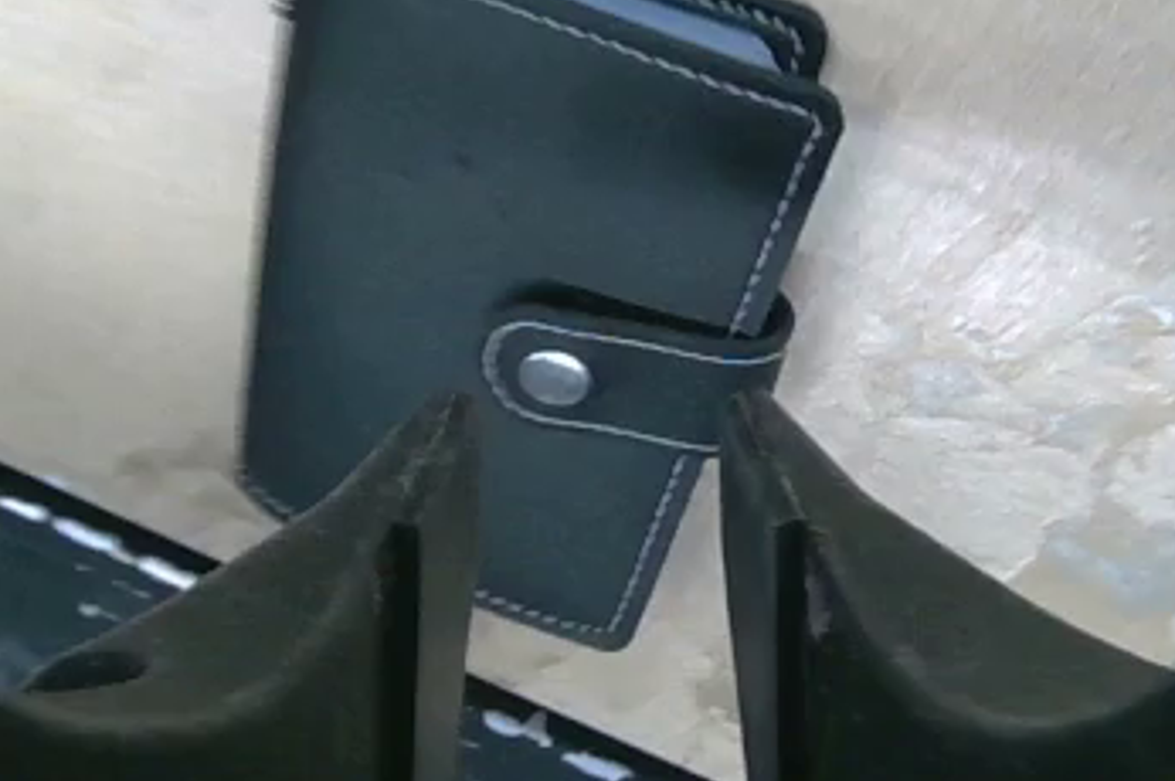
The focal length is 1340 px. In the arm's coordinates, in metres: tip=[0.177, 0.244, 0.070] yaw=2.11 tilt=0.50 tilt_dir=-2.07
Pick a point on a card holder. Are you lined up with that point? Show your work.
Card holder: at (555, 147)
Going straight down, the gripper lands at: (679, 268)
Gap right in the picture ≈ -0.017 m
Gap up in the picture ≈ 0.016 m
Picture right, in the arm's axes = (cos(yaw), sin(yaw)) = (cos(2.11), sin(2.11)) = (-0.513, 0.858)
Picture up, in the arm's axes = (-sin(yaw), cos(yaw)) = (-0.858, -0.513)
Move = gap right × picture right + gap up × picture up = -0.017 × (-0.513, 0.858) + 0.016 × (-0.858, -0.513) = (-0.005, -0.023) m
Target = tip + move = (0.177, 0.244) + (-0.005, -0.023) = (0.172, 0.221) m
Length of the move = √((-0.005)² + (-0.023)²) = 0.024 m
Lined up (within 0.02 m)? 0.024 ≥ 0.02, so no
